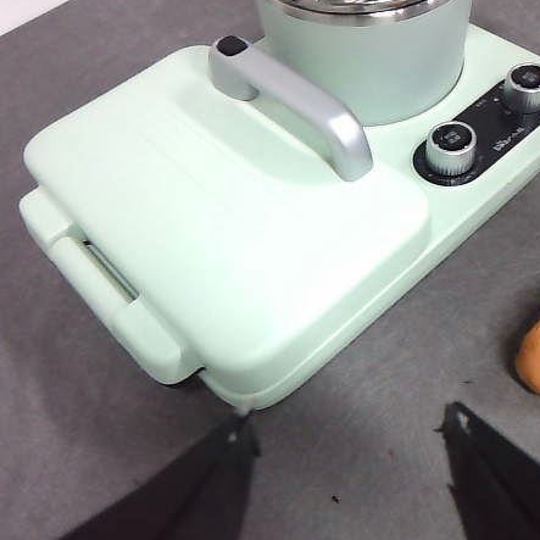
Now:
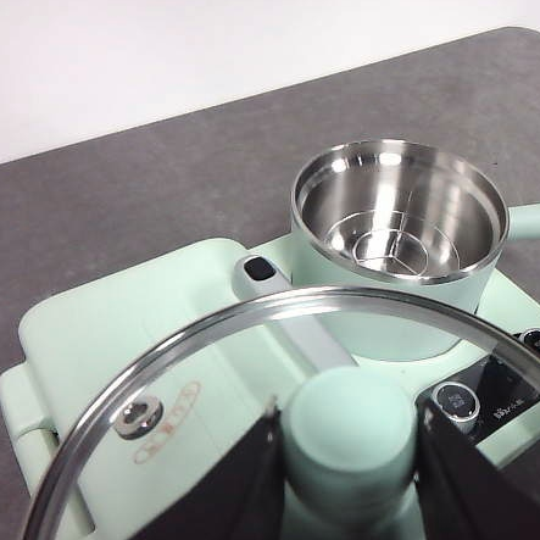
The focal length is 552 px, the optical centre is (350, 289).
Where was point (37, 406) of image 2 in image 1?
[60, 217]
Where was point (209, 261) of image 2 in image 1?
[184, 69]
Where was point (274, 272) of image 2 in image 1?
[247, 45]
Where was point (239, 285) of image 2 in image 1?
[218, 74]
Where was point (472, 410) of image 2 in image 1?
[467, 143]
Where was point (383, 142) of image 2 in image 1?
out of view
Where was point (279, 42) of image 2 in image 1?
out of view
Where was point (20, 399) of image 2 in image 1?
[43, 215]
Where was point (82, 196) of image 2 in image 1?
[54, 64]
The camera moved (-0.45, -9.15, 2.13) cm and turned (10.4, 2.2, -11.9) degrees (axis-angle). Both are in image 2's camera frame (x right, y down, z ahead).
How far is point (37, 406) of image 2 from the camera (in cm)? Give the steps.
In image 1: (60, 217)
Lens distortion: small
With the camera's turn undone = (60, 217) rotated by (-10.4, -2.2, 11.9) degrees = (49, 256)
Parallax in y = 256 - 406 = -150 px
Pixels from centre = 256 - 289 = -33 px
Depth = (focal length × move down - pixels from centre × move ahead) / parallax = (552 × (-9.15) - (-33) × 2.13) / (-150) = (-5050.8 - (-70.29)) / (-150) = -4980.51 / (-150) = 33.2 cm
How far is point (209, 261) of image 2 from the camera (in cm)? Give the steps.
In image 1: (184, 69)
Lens distortion: small
With the camera's turn undone = (184, 69) rotated by (-10.4, -2.2, 11.9) degrees = (208, 147)
Parallax in y = 147 - 261 = -114 px
Pixels from centre = 147 - 289 = -142 px
Depth = (focal length × move down - pixels from centre × move ahead) / parallax = (552 × (-9.15) - (-142) × 2.13) / (-114) = (-5050.8 - (-302.46)) / (-114) = -4748.34 / (-114) = 41.7 cm
